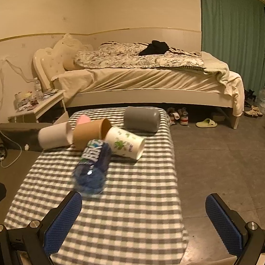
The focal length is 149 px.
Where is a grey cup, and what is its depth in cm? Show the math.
Position in the image: (141, 119)
Endpoints: (123, 118), (160, 121)
Apparent size = sqrt((160 - 123)^2 + (121 - 118)^2) = 37 px
True size ≈ 10.9 cm
Distance from the camera = focal length * true size / apparent size = 149 * 10.9 / 37 = 43.9 cm
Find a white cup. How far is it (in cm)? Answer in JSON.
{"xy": [54, 138], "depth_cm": 37.2}
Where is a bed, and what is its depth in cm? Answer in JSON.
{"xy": [144, 77], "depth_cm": 119.4}
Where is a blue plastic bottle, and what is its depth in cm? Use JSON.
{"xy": [94, 167], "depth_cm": 26.3}
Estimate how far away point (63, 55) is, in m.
1.370
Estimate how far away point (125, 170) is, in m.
0.338
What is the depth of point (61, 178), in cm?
31.6
